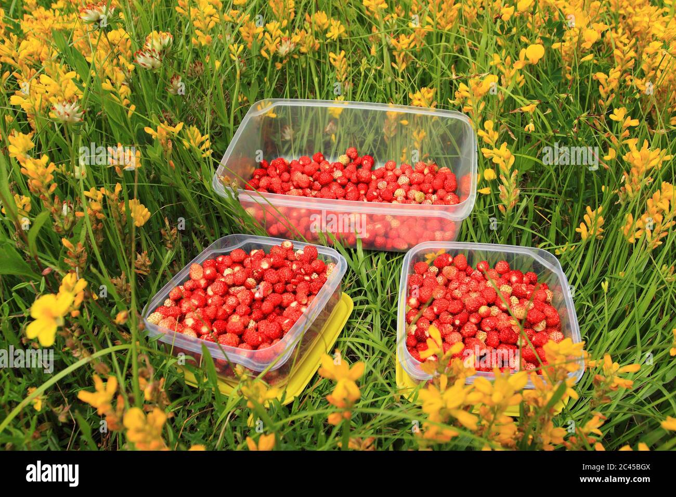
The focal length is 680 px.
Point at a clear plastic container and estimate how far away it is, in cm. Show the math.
Position in the image: (333, 142)
Endpoints: (221, 160), (475, 177)
Size in pixels = √((475 − 221)² + (177 − 160)²) = 255 px
True size ≈ 24.6 cm
Depth = focal length × true size ÷ size in pixels = 680 × 24.6 ÷ 255 = 65.6 cm
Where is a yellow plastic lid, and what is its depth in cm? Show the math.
Position in the image: (307, 361)
Endpoints: (191, 386), (353, 306)
Size in pixels = √((353 − 191)² + (386 − 306)²) = 181 px
True size ≈ 13.8 cm
Depth = focal length × true size ÷ size in pixels = 680 × 13.8 ÷ 181 = 51.8 cm
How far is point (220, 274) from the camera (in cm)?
55.7
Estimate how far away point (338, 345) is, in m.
0.54
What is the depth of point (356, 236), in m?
0.59
